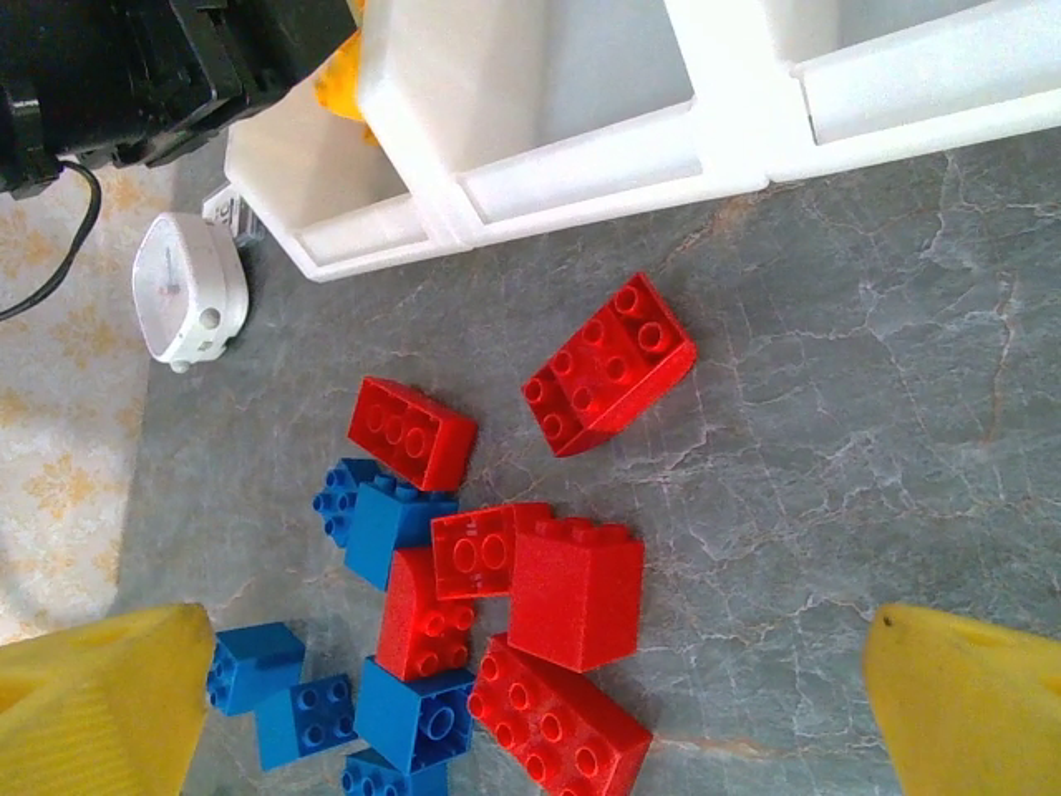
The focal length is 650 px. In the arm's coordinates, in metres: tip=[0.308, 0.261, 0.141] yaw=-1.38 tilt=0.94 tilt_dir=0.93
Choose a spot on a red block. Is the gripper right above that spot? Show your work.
Red block: pixel (576, 742)
Where the gripper would land: (835, 576)
Gap right in the picture ≈ -0.079 m
Gap up in the picture ≈ -0.056 m
Picture right, in the arm's axes = (cos(yaw), sin(yaw)) = (cos(-1.38), sin(-1.38)) = (0.190, -0.982)
Picture up, in the arm's axes = (-sin(yaw), cos(yaw)) = (0.982, 0.190)
Move = gap right * picture right + gap up * picture up = -0.079 * (0.190, -0.982) + (-0.056) * (0.982, 0.190) = (-0.070, 0.067) m
Goal = tip + move = (0.308, 0.261) + (-0.070, 0.067) = (0.238, 0.328) m
Distance to move = sqrt((-0.070)^2 + 0.067^2) = 0.097 m
Lined up (within 0.02 m)? 0.097 >= 0.02, so no
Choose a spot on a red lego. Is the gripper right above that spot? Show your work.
Red lego: pixel (632, 352)
Where the gripper would land: (835, 576)
Gap right in the picture ≈ -0.051 m
Gap up in the picture ≈ 0.070 m
Picture right, in the arm's axes = (cos(yaw), sin(yaw)) = (cos(-1.38), sin(-1.38)) = (0.190, -0.982)
Picture up, in the arm's axes = (-sin(yaw), cos(yaw)) = (0.982, 0.190)
Move = gap right * picture right + gap up * picture up = -0.051 * (0.190, -0.982) + 0.070 * (0.982, 0.190) = (0.059, 0.063) m
Goal = tip + move = (0.308, 0.261) + (0.059, 0.063) = (0.367, 0.324) m
Distance to move = sqrt(0.059^2 + 0.063^2) = 0.086 m
Lined up (within 0.02 m)? 0.086 >= 0.02, so no
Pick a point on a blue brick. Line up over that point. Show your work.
Blue brick: pixel (415, 722)
Where the gripper would land: (835, 576)
Gap right in the picture ≈ -0.146 m
Gap up in the picture ≈ -0.060 m
Picture right, in the arm's axes = (cos(yaw), sin(yaw)) = (cos(-1.38), sin(-1.38)) = (0.190, -0.982)
Picture up, in the arm's axes = (-sin(yaw), cos(yaw)) = (0.982, 0.190)
Move = gap right * picture right + gap up * picture up = -0.146 * (0.190, -0.982) + (-0.060) * (0.982, 0.190) = (-0.087, 0.132) m
Goal = tip + move = (0.308, 0.261) + (-0.087, 0.132) = (0.221, 0.393) m
Distance to move = sqrt((-0.087)^2 + 0.132^2) = 0.158 m
Lined up to begin with (within 0.02 m)? 0.158 >= 0.02, so no
